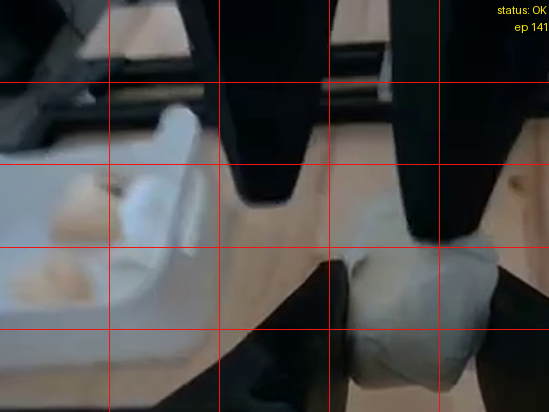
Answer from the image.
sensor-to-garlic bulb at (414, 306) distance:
8.5 centimeters
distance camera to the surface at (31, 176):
43.7 centimeters
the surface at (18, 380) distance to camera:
38.4 centimeters
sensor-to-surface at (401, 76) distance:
7.5 centimeters
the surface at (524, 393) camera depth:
7.7 centimeters
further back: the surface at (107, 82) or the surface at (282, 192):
The surface at (107, 82)
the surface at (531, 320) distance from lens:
7.6 centimeters
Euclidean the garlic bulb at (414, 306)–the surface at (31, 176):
40.0 centimeters
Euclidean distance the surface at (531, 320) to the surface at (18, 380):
37.2 centimeters
